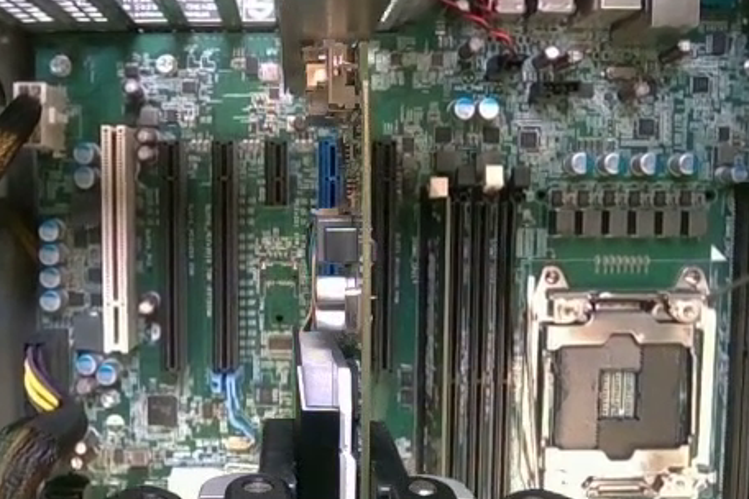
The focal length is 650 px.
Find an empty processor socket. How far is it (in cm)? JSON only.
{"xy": [616, 391], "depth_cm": 25.4}
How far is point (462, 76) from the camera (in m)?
0.248
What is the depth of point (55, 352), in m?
0.241
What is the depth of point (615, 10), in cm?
22.3
